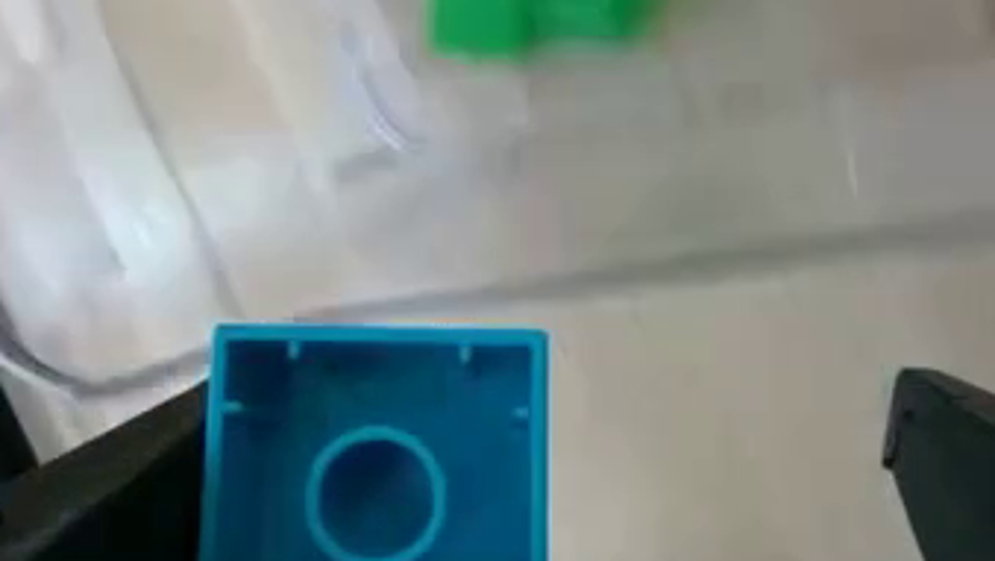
Please say if the teal brick located at [380, 500] is on the left or right of the tool.
Answer: My answer: left.
